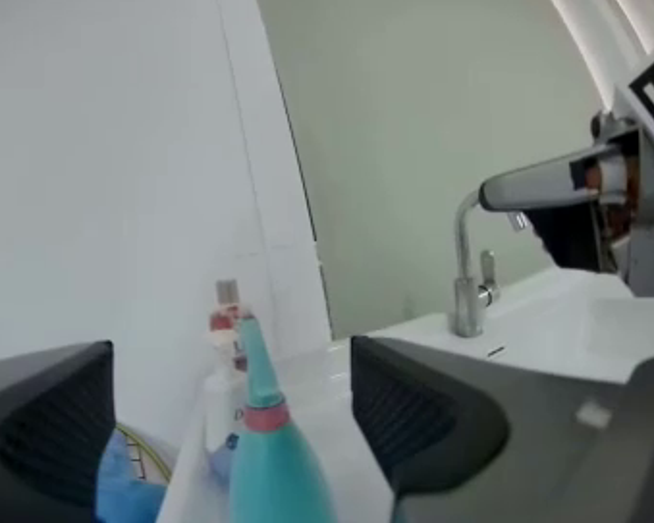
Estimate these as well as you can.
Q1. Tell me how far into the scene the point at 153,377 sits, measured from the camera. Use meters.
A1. 0.495

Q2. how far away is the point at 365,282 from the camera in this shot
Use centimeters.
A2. 74.0

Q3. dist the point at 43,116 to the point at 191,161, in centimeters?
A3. 42.5

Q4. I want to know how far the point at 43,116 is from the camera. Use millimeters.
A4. 409

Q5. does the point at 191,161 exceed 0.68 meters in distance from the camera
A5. no

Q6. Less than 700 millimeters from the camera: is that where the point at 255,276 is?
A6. yes

